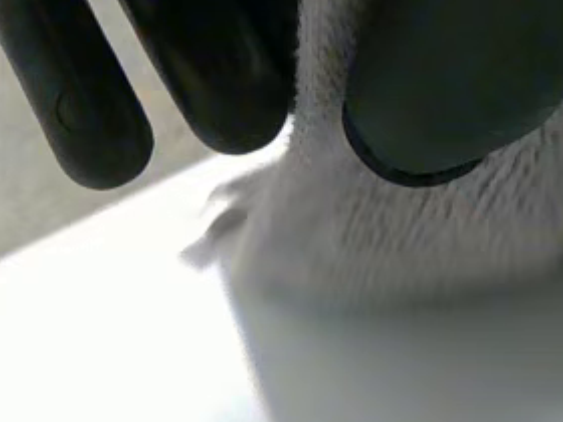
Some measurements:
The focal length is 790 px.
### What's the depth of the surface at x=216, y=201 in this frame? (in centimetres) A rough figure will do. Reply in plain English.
The camera is separated from the surface at x=216, y=201 by 49 centimetres.

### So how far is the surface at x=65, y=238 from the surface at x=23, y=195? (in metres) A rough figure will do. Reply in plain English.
Measured point to point, the surface at x=65, y=238 and the surface at x=23, y=195 are 0.06 metres apart.

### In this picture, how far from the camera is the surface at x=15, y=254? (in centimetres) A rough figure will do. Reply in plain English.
In this image, the depth of the surface at x=15, y=254 is roughly 62 centimetres.

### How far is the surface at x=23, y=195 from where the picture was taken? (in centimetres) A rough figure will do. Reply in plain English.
The distance between the lens and the surface at x=23, y=195 is 63 centimetres.

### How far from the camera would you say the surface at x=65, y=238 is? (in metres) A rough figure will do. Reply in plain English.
From the lens, the surface at x=65, y=238 is about 0.59 metres away.

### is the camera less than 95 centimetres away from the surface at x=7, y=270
yes

